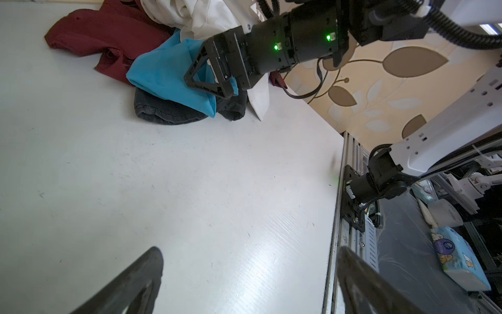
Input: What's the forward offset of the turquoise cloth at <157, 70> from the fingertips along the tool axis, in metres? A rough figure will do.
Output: 0.24 m.
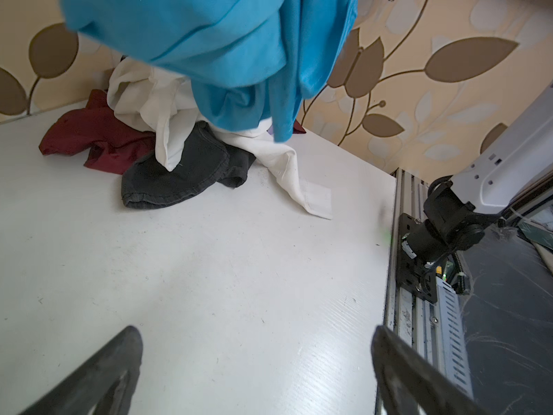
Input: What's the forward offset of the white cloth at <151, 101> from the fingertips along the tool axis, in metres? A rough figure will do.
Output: 0.32 m.
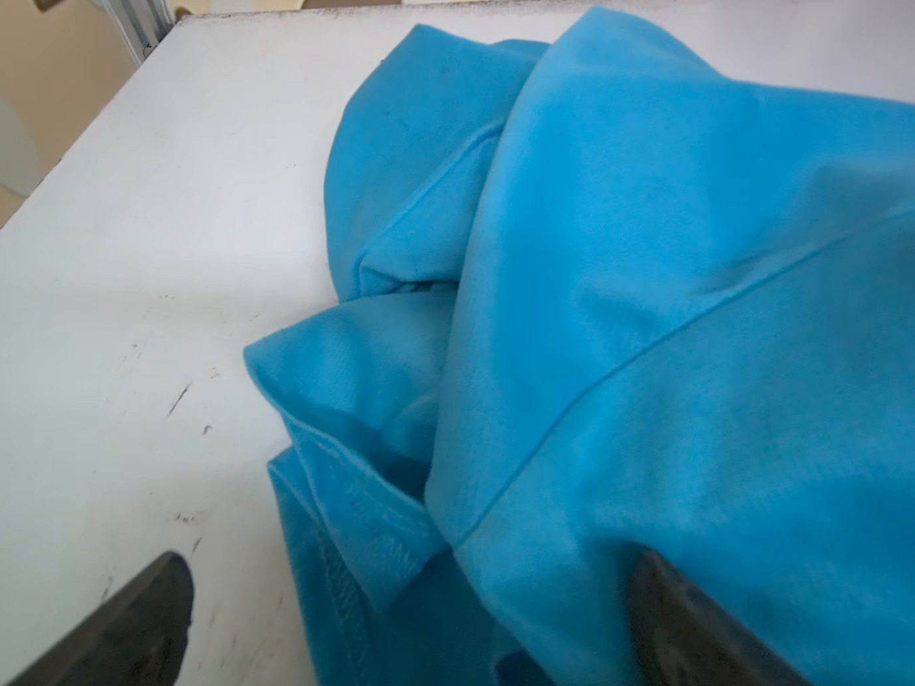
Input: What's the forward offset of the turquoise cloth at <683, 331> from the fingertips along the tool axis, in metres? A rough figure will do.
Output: 0.03 m.
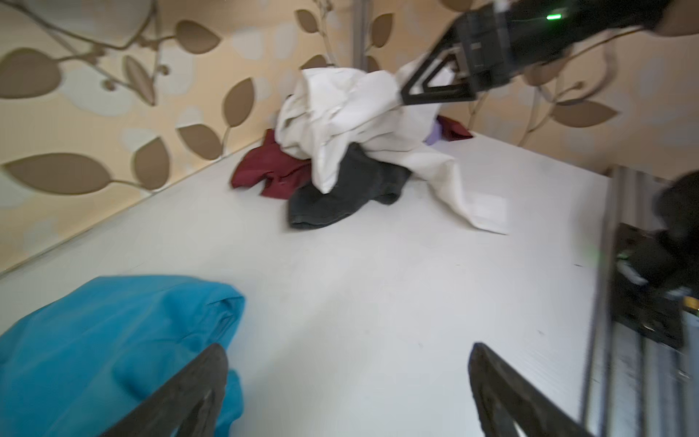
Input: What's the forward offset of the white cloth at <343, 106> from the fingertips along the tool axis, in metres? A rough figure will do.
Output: 0.40 m.
